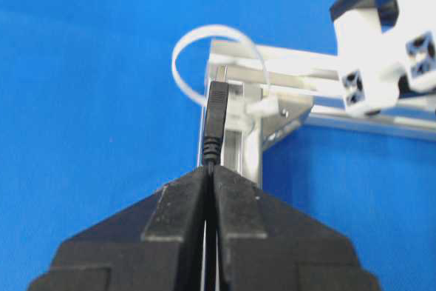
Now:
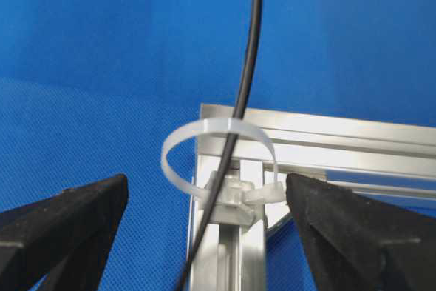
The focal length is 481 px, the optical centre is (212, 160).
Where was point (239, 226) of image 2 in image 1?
[241, 132]
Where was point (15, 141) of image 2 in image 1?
[51, 68]
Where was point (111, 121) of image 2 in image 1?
[132, 56]
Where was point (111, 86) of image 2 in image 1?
[132, 28]
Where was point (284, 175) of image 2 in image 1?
[279, 98]
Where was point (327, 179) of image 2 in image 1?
[313, 103]
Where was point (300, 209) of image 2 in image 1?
on the gripper
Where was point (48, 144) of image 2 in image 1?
[79, 72]
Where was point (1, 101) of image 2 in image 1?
[38, 36]
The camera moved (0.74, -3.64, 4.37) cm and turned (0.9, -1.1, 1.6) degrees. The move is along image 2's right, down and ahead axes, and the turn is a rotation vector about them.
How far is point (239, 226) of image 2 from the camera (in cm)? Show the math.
Match in image 1: (241, 132)
Lens distortion: small
Without the rotation = (241, 132) rotated by (-0.9, 1.1, -1.6) degrees = (250, 139)
Parallax in y = 139 - 226 = -87 px
Pixels from centre = 139 - 160 = -21 px
Depth = (focal length * move down - pixels from centre * move ahead) / parallax = (481 * (-3.64) - (-21) * 4.37) / (-87) = (-1750.84 - (-91.77)) / (-87) = -1659.07 / (-87) = 19.1 cm
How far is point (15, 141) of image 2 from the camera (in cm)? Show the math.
Match in image 1: (51, 68)
Lens distortion: small
Without the rotation = (51, 68) rotated by (-0.9, 1.1, -1.6) degrees = (59, 81)
Parallax in y = 81 - 141 = -60 px
Pixels from centre = 81 - 160 = -79 px
Depth = (focal length * move down - pixels from centre * move ahead) / parallax = (481 * (-3.64) - (-79) * 4.37) / (-60) = (-1750.84 - (-345.23)) / (-60) = -1405.61 / (-60) = 23.4 cm
